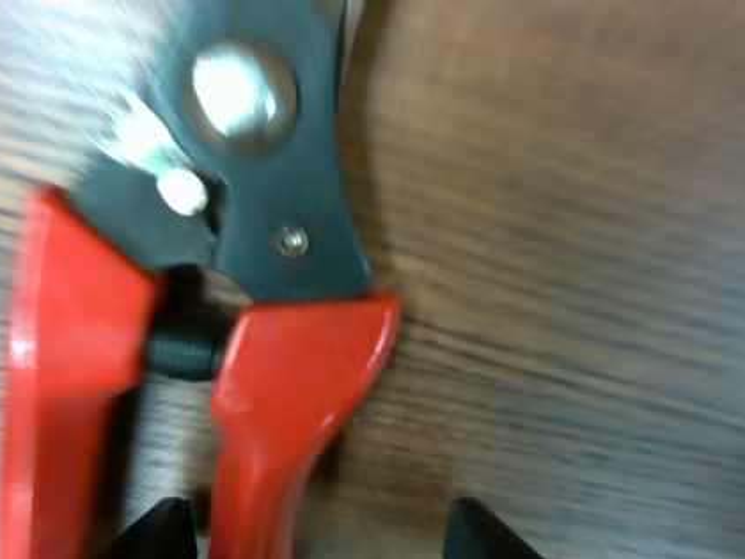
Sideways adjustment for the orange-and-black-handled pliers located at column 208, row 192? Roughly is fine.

About 15 millimetres to the left, I think.

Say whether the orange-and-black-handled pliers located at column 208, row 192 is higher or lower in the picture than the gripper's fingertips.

In the picture, the orange-and-black-handled pliers located at column 208, row 192 appears higher than the gripper's fingertips.

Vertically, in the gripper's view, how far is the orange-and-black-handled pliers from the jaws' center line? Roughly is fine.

Go 54 millimetres up.

